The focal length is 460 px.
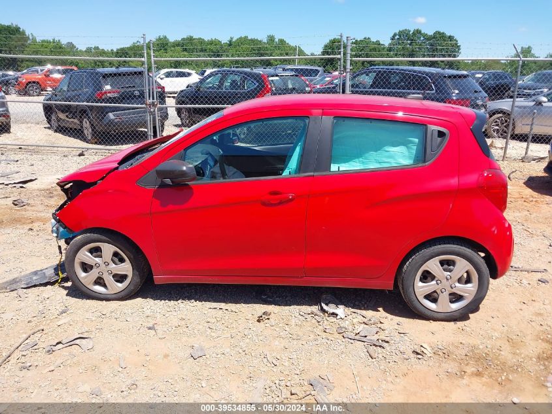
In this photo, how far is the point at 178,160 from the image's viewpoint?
3753mm

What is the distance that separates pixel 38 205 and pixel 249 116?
15.0ft

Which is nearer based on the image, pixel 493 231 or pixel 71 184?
pixel 493 231

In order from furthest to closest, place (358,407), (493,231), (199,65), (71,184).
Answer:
(199,65) → (71,184) → (493,231) → (358,407)

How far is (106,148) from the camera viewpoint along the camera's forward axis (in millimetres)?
10052

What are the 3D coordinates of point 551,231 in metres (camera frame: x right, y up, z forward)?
(3.46, -0.30, 5.81)

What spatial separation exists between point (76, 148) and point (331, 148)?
28.6 ft

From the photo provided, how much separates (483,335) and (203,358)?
86.9 inches

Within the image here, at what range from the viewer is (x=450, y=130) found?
3.60 meters

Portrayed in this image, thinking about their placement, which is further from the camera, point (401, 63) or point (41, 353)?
point (401, 63)

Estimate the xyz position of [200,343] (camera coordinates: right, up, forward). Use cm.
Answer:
(-59, -106, 358)

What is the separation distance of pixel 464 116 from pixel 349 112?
0.91 m

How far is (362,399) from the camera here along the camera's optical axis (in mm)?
3024

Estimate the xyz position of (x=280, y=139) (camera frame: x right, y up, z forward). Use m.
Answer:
(0.04, 0.60, 4.09)

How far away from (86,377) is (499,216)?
129 inches

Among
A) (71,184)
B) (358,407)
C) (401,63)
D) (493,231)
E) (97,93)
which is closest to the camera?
(358,407)

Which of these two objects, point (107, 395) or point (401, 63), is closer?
point (107, 395)

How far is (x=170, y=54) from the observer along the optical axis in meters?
19.7

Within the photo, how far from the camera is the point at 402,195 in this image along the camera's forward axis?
11.7 ft

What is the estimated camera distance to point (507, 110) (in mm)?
11254

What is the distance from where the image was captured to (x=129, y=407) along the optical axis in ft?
9.68

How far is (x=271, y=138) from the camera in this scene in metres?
4.12

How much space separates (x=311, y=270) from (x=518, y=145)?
9.83m
